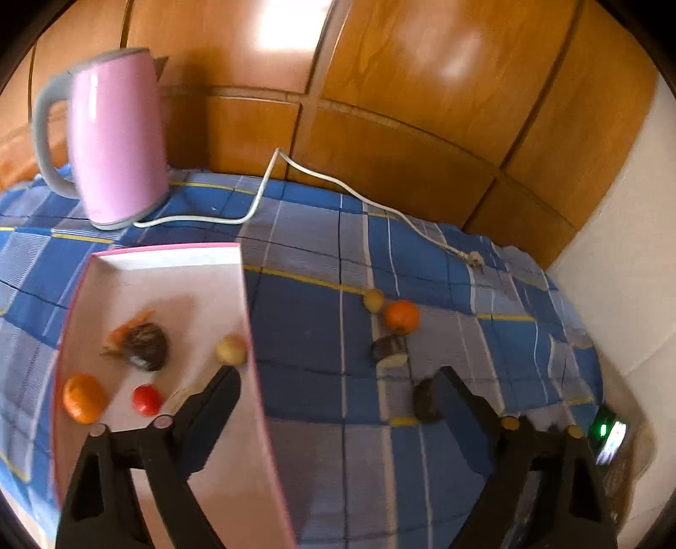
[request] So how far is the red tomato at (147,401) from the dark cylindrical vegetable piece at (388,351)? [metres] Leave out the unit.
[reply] 0.207
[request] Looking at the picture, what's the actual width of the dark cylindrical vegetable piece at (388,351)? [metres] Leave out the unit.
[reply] 0.032
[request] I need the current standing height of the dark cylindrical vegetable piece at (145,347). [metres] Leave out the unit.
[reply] 0.028
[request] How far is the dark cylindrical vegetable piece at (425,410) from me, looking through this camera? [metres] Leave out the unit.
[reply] 0.210
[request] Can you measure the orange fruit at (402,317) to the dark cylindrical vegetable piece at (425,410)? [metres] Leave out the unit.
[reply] 0.097
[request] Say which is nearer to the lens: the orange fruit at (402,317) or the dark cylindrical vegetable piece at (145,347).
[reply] dark cylindrical vegetable piece
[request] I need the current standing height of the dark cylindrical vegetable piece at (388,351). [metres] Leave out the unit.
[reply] 0.026
